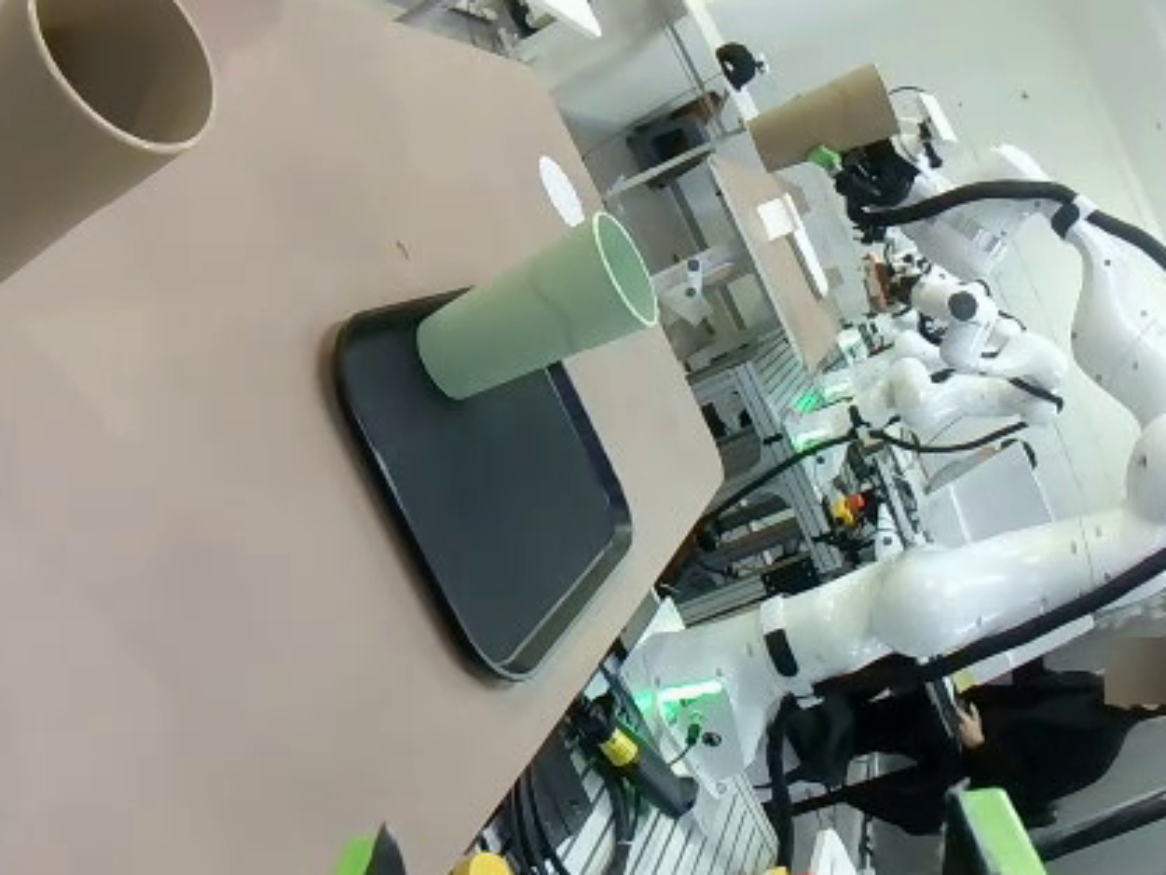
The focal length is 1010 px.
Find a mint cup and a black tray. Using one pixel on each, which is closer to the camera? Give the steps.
Mint cup: at (583, 294), depth ~ 64.6 cm
Black tray: at (501, 490), depth ~ 74.2 cm
Comparison: 64.6 < 74.2
Closer: mint cup
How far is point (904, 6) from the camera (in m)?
4.831
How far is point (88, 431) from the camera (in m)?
0.409
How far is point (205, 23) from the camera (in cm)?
59.8
